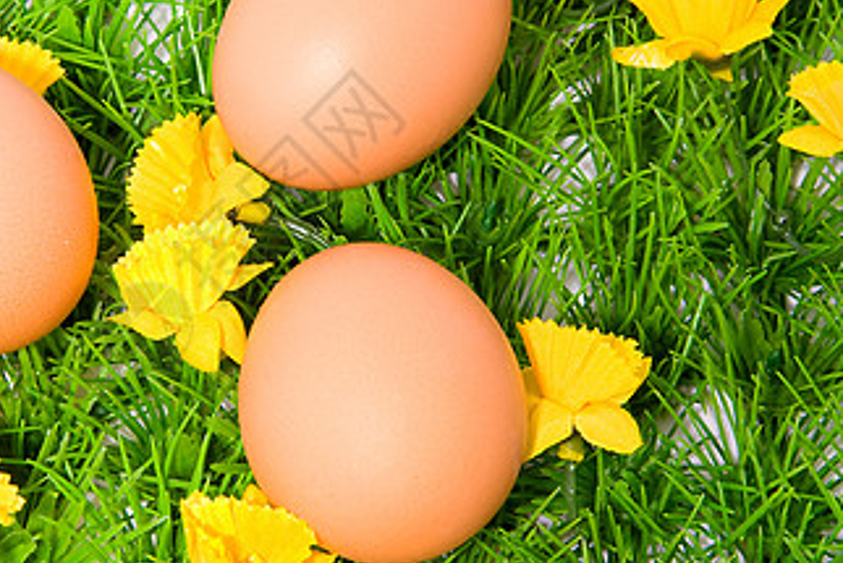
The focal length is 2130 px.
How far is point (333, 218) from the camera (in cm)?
37.7
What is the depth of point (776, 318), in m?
0.367
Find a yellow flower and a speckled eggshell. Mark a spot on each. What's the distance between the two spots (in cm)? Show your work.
Yellow flower: pixel (705, 14), depth ≈ 37.2 cm
Speckled eggshell: pixel (380, 404), depth ≈ 32.5 cm
Difference in the image plane ≈ 8.8 cm
Depth difference = 37.2 - 32.5 = 4.7 cm
Straight-line distance = sqrt(difference in the image plane^2 + depth difference^2) = sqrt(8.8^2 + 4.7^2) = 10.0 cm
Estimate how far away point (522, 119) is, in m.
0.384
